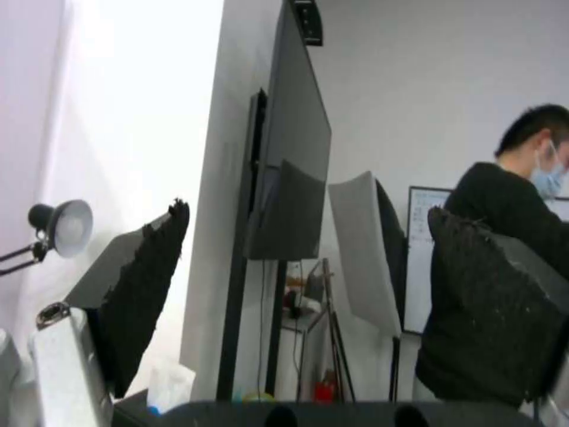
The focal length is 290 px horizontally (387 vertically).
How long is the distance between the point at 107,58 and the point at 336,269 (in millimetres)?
2269

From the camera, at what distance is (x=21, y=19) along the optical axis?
3.226 ft

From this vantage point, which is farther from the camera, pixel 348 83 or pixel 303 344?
pixel 348 83

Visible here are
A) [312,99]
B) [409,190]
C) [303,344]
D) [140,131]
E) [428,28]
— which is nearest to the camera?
[140,131]

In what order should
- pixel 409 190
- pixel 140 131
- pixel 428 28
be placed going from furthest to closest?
pixel 428 28 > pixel 409 190 > pixel 140 131

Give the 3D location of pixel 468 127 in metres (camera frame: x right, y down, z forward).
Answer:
(1.586, -0.562, 2.469)

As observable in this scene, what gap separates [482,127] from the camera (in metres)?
2.433

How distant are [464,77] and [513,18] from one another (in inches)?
20.39

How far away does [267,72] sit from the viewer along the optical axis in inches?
48.32

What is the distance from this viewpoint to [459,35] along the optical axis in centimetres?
256.3

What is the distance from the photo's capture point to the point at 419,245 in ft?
7.729

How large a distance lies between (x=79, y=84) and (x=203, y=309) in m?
0.789

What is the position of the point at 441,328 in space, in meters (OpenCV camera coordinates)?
(0.569, 0.314, 1.042)

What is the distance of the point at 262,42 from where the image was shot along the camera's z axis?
3.854ft

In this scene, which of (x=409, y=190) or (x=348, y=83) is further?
(x=348, y=83)

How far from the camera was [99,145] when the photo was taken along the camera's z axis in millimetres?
1011

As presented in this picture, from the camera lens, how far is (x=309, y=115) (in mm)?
1241

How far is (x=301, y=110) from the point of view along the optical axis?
1127 millimetres

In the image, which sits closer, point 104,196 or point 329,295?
point 104,196

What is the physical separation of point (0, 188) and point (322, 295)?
2106 mm

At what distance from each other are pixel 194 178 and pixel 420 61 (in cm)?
253.6

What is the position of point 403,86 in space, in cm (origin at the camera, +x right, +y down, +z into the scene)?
(110.5, -89.6, 268.1)

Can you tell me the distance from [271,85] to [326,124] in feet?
2.512
